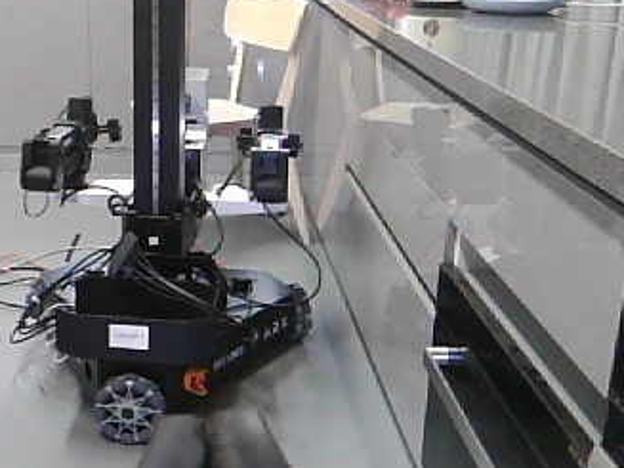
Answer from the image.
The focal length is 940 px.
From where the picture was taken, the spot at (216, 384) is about 2104 millimetres away.
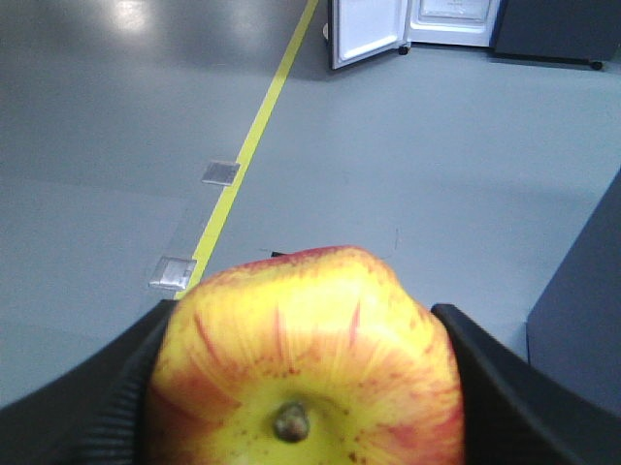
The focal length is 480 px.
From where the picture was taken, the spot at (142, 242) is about 1563 millimetres away.
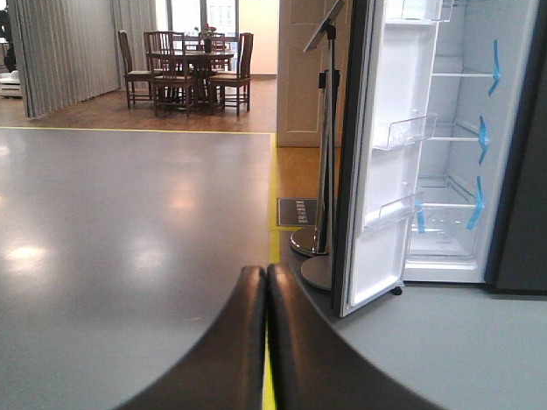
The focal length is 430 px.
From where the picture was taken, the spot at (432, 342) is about 1525 millimetres away.
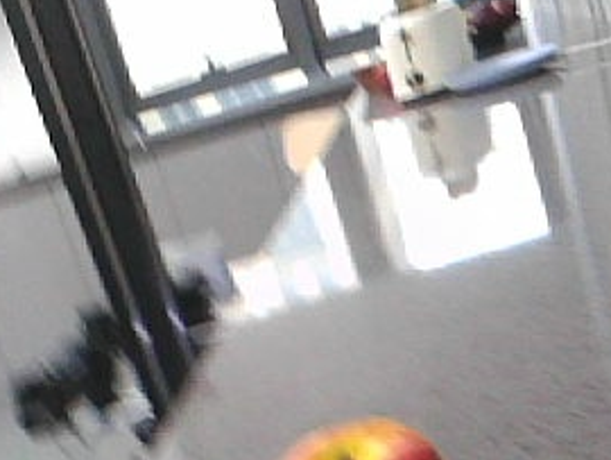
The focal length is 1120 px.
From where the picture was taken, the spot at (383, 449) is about 365 millimetres away.
